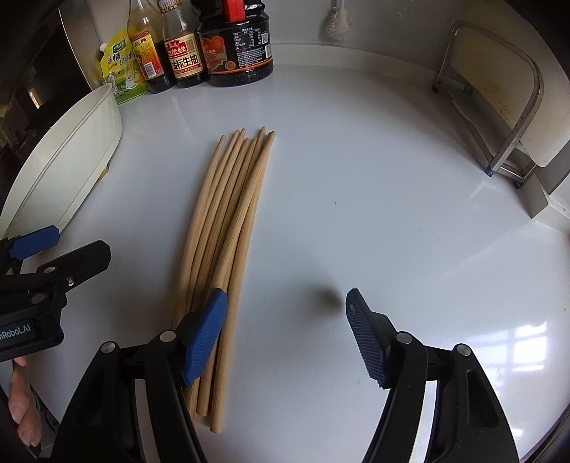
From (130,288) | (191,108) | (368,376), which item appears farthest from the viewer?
(191,108)

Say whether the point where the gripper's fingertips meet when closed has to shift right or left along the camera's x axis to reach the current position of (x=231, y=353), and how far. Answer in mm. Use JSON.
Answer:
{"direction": "left", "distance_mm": 34}

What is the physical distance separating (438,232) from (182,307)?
7.58 inches

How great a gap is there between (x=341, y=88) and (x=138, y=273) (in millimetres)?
315

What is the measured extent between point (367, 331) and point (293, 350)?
1.97 inches

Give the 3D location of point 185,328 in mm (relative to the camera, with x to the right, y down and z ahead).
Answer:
(-43, 37, 81)

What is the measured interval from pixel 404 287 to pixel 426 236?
4.6 centimetres

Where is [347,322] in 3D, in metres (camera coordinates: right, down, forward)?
(0.036, 0.048, 0.122)

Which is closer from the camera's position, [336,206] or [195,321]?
[195,321]

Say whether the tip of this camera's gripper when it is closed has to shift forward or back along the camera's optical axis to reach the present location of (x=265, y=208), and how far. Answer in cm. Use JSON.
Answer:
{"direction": "forward", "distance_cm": 2.8}

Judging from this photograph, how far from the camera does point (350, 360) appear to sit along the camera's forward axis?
0.112 m

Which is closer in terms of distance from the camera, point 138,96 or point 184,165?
point 184,165

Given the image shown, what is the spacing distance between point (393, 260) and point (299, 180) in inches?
3.66

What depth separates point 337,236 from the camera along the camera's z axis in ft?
0.477

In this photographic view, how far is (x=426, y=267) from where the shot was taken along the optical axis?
5.21 inches

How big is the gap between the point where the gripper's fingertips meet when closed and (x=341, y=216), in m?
0.070

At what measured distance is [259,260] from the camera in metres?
0.140

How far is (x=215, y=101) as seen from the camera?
0.767 ft

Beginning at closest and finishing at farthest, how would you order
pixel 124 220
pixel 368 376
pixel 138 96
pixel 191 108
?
1. pixel 368 376
2. pixel 124 220
3. pixel 191 108
4. pixel 138 96

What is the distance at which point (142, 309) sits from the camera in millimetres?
127

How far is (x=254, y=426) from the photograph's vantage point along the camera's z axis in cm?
9.6

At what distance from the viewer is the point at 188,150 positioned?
0.191 meters

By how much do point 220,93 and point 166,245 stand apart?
229 mm

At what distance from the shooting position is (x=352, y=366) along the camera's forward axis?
0.361 feet

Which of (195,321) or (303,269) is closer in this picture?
(195,321)

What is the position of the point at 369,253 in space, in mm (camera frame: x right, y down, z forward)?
(55, 7, 139)

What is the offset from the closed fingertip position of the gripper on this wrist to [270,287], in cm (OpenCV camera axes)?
(-1.1, -0.9, 0.4)
